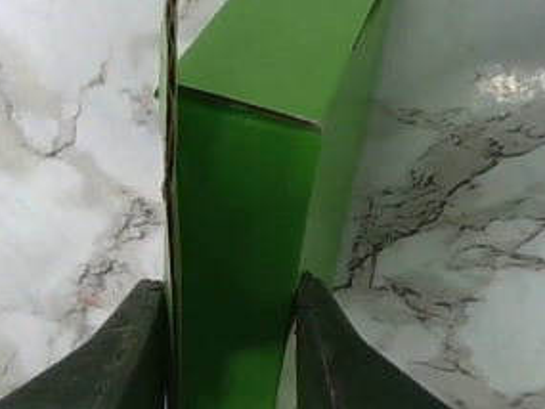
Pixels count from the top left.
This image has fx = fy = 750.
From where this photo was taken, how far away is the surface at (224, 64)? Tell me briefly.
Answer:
Seen from the camera, the surface at (224, 64) lies at a depth of 0.12 metres.
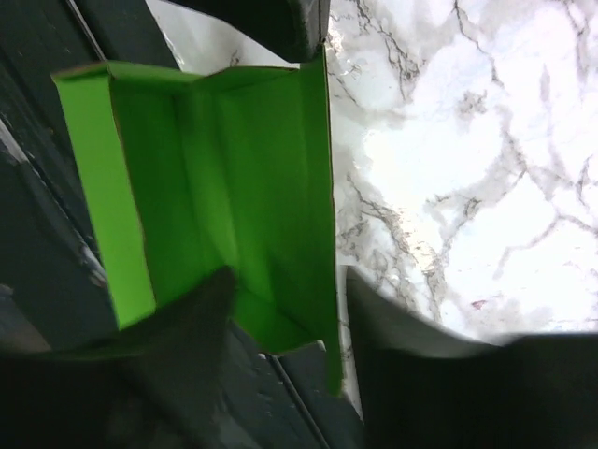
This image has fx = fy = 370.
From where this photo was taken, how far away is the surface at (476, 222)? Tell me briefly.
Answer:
Seen from the camera, the surface at (476, 222) lies at a depth of 0.23 metres.
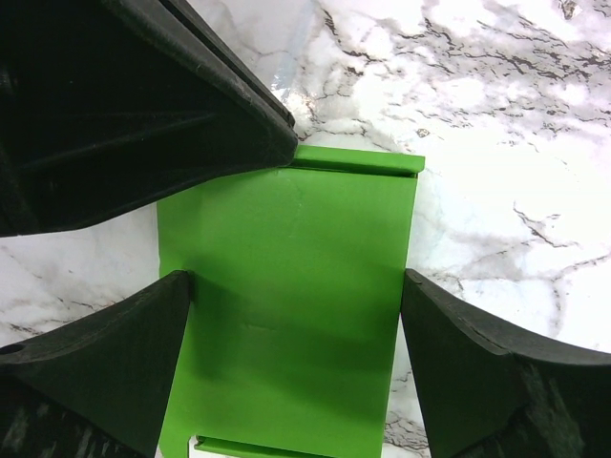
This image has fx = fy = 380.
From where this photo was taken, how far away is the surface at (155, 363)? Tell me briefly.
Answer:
Seen from the camera, the surface at (155, 363) lies at a depth of 0.12 metres.
